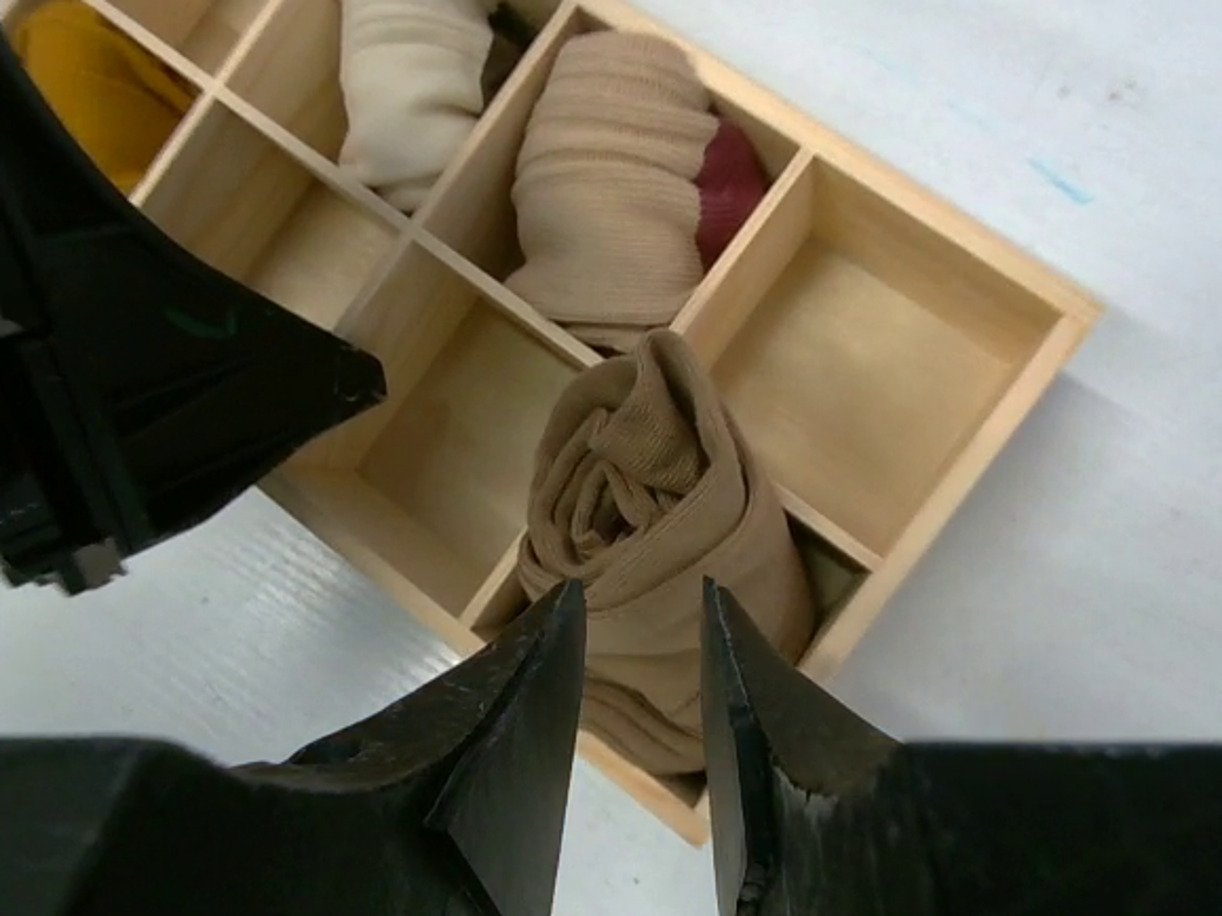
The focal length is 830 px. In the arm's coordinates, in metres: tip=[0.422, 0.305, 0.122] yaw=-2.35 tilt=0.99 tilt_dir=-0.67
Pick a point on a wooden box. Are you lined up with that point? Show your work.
Wooden box: pixel (885, 370)
Spot straight below the gripper: (668, 602)
Error right in the picture ≈ 0.053 m
Error up in the picture ≈ 0.068 m
Picture right, in the arm's axes = (cos(yaw), sin(yaw)) = (cos(-2.35), sin(-2.35)) = (-0.703, -0.711)
Picture up, in the arm's axes = (-sin(yaw), cos(yaw)) = (0.711, -0.703)
Move = error right × picture right + error up × picture up = 0.053 × (-0.703, -0.711) + 0.068 × (0.711, -0.703) = (0.011, -0.085) m
Target = tip + move = (0.422, 0.305) + (0.011, -0.085) = (0.433, 0.220) m
Distance to move = √(0.011² + (-0.085)²) = 0.086 m
Lined up (within 0.02 m)? 0.086 ≥ 0.02, so no
